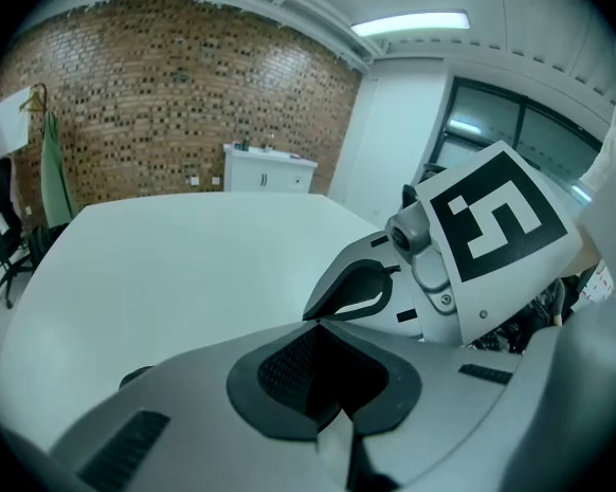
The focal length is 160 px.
(1) Could you estimate how far point (272, 113) is from the camera? Answer in a sentence.
Solution: As far as I can tell, point (272, 113) is 5.0 feet from the camera.
(2) Tell me how much more distant point (366, 159) is than point (290, 103). Answer in a sentence.
Solution: Relative to the camera, point (366, 159) is deeper than point (290, 103) by 1.6 feet.
(3) Determine the additional camera distance of point (228, 156) over point (313, 224). Answer in a sentence.
Solution: The camera's distance to point (228, 156) is greater than its distance to point (313, 224) by 3.5 feet.
(4) Estimate how far from the lens point (359, 115) is. Answer in a sentence.
Solution: The estimated depth of point (359, 115) from the camera is 6.3 feet.
(5) What's the distance from my viewpoint to point (197, 120)? Answer in a sentence.
Solution: Looking through the camera, point (197, 120) is about 3.8 feet away.
